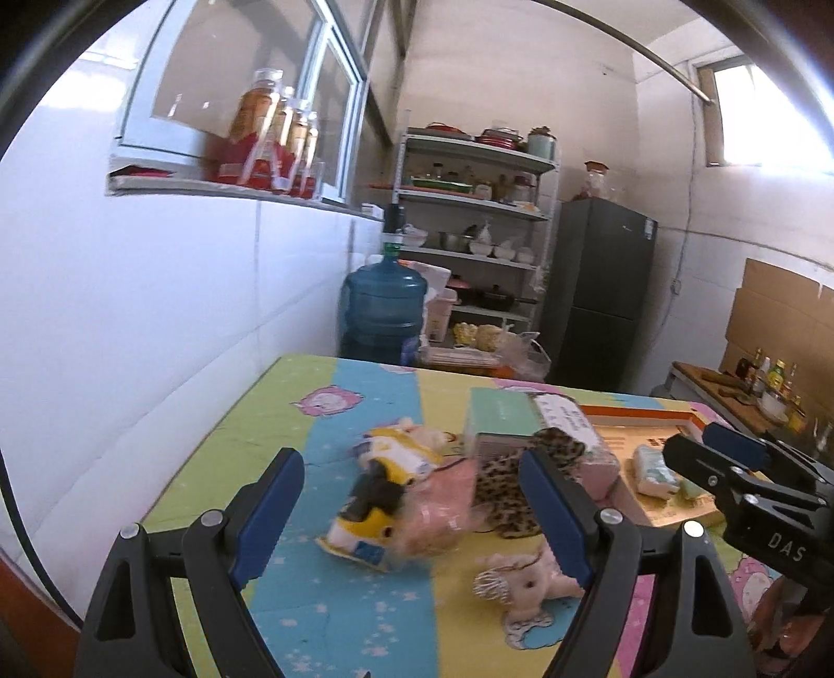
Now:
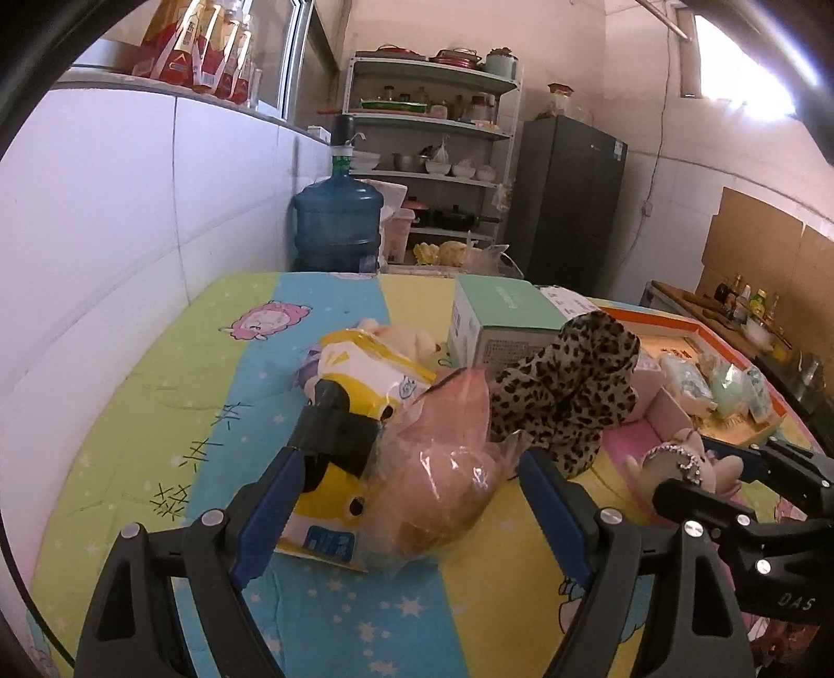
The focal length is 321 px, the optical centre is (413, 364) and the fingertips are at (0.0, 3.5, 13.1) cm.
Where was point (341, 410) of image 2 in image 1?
[383, 478]
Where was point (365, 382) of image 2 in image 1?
[399, 463]
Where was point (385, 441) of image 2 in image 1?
[407, 498]
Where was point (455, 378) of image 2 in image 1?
[457, 465]
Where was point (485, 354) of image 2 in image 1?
[479, 450]
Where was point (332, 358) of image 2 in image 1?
[379, 446]
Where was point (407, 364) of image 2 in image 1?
[427, 452]
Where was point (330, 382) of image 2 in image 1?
[378, 461]
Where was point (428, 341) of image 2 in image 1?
[441, 438]
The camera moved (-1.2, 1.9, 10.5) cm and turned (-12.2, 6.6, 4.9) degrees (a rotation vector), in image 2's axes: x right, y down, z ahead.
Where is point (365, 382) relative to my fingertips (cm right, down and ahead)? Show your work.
In image 1: (399, 463)
Lens distortion: too large to triangulate
Depth ≈ 13.2 cm
Right of the camera = (x − centre x) × depth ÷ focal length = (365 − 413) × 13.2 ÷ 321 = -2.0 cm
Down from the camera = (y − centre y) × depth ÷ focal length = (382 − 364) × 13.2 ÷ 321 = 0.7 cm
From the fingertips = (right, down, depth) − fingertips = (-2.0, 0.7, 13.2) − (0.0, 3.5, 13.1) = (-2.0, -2.8, 0.1) cm
Between the fingers? no
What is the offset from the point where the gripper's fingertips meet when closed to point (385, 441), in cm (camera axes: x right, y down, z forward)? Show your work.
In image 1: (407, 498)
Lens distortion: too large to triangulate
Depth ≈ 11.8 cm
Right of the camera = (x − centre x) × depth ÷ focal length = (385 − 413) × 11.8 ÷ 321 = -1.0 cm
Down from the camera = (y − centre y) × depth ÷ focal length = (441 − 364) × 11.8 ÷ 321 = 2.8 cm
From the fingertips = (right, down, depth) − fingertips = (-1.0, 2.8, 11.8) − (0.0, 3.5, 13.1) = (-1.0, -0.7, -1.3) cm
Between the fingers? yes
